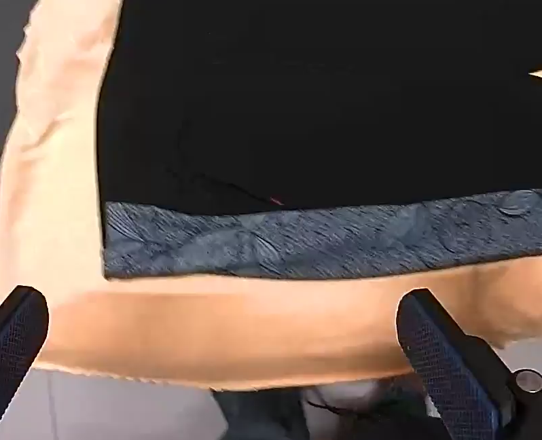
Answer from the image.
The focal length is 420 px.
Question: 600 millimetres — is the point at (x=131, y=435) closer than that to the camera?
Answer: Nope

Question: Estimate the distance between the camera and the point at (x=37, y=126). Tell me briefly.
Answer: 319 millimetres.

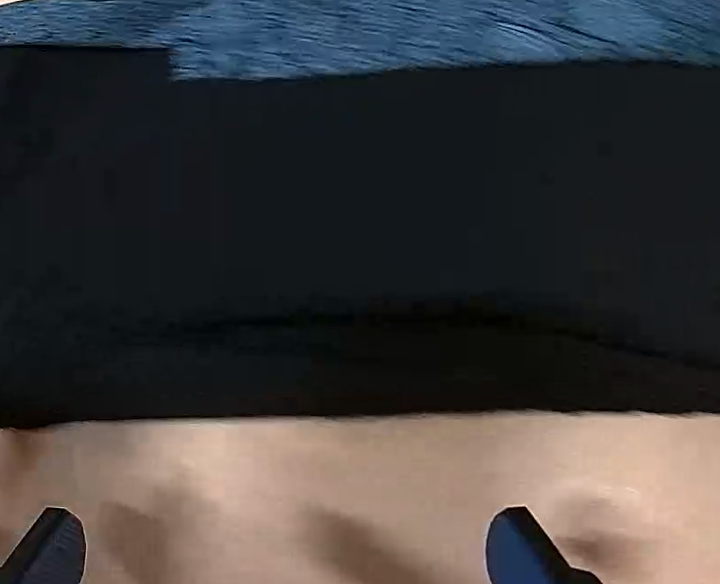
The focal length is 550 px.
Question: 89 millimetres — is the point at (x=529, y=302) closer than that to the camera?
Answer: Nope

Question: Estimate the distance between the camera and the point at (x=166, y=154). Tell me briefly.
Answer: 215 millimetres.

